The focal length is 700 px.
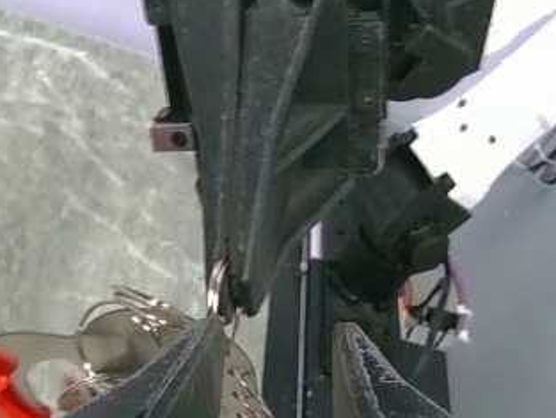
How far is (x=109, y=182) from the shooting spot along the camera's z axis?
599 mm

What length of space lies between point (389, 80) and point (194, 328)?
0.223m

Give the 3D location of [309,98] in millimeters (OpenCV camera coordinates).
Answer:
(9, -32, 205)

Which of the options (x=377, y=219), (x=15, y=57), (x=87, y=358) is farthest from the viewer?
(x=15, y=57)

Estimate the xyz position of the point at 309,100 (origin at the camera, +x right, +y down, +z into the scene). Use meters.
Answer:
(0.009, -0.031, 0.205)

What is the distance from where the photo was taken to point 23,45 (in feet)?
2.240

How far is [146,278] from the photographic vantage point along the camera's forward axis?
1.784 feet

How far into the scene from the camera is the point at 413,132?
1.643 ft

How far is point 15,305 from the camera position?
1.609ft

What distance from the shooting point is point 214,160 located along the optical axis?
171mm

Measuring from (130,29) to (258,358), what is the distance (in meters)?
0.418

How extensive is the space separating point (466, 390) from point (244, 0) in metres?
0.465

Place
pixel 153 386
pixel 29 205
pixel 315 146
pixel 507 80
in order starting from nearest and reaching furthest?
pixel 153 386 < pixel 315 146 < pixel 507 80 < pixel 29 205

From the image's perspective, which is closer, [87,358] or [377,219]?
[87,358]

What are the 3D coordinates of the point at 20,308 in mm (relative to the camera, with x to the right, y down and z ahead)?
(-181, 70, 491)

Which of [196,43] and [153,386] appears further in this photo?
[196,43]

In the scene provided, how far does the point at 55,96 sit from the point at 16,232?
0.167m

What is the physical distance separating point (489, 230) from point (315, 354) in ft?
0.927

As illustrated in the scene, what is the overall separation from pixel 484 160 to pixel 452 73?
0.166 meters

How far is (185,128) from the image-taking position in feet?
0.773

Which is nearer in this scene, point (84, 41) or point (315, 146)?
point (315, 146)

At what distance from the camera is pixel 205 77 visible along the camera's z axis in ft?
0.585

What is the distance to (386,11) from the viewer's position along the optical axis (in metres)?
0.215
